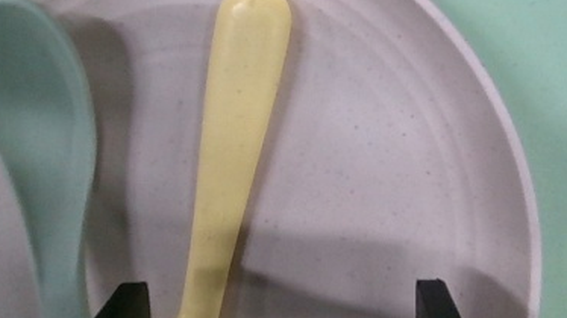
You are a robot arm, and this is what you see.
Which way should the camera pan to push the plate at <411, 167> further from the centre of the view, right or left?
left
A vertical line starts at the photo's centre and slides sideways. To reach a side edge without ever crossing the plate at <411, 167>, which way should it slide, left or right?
left
